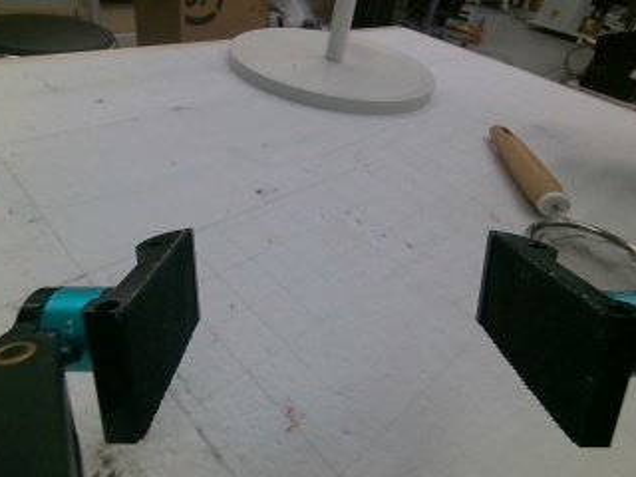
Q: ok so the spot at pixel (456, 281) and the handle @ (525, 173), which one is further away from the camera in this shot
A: the handle @ (525, 173)
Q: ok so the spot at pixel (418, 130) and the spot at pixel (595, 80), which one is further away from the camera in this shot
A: the spot at pixel (595, 80)
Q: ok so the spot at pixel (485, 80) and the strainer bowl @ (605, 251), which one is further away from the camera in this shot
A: the spot at pixel (485, 80)
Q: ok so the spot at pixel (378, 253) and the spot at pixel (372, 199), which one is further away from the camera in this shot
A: the spot at pixel (372, 199)
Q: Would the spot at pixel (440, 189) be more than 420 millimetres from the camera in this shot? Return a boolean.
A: false
